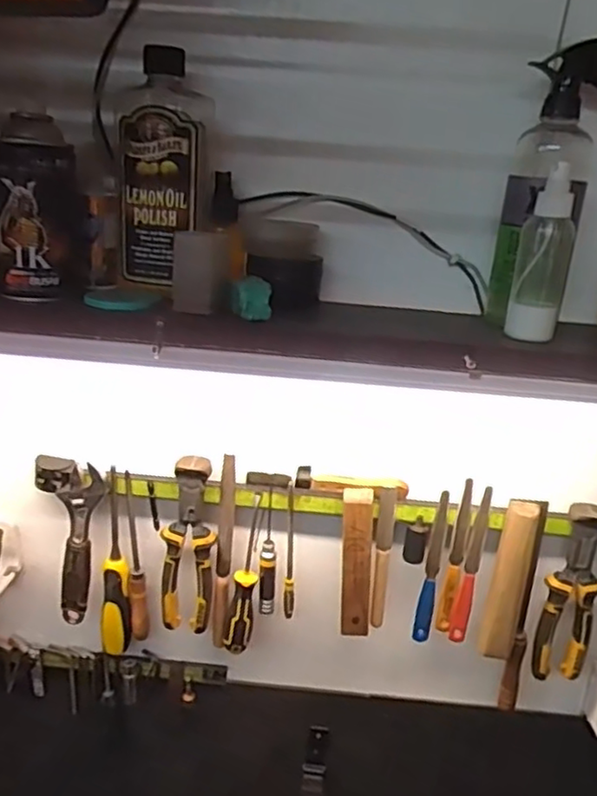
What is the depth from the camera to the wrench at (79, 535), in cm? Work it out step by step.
Edge pixels: (88, 463), (63, 618)
True span parallel to the image plane ≈ 17.4 cm
Span in the image = √((88 - 63)² + (618 - 463)²) = 157 px
Focal length ≈ 660 px
Distance from the camera = focal length × true span / span in the image = 660 × 17.4 / 157 = 73.1 cm
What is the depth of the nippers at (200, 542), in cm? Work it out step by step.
Edge pixels: (191, 455), (196, 634)
True span parallel to the image plane ≈ 19.4 cm
Span in the image = √((196 - 191)² + (634 - 455)²) = 179 px
Distance from the camera = focal length × true span / span in the image = 660 × 19.4 / 179 = 71.5 cm
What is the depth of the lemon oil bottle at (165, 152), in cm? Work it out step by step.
Edge pixels: (163, 45), (163, 290)
True span parallel to the image plane ≈ 21.3 cm
Span in the image = 290 - 45 = 245 px
Distance from the camera = focal length × true span / span in the image = 660 × 21.3 / 245 = 57.4 cm
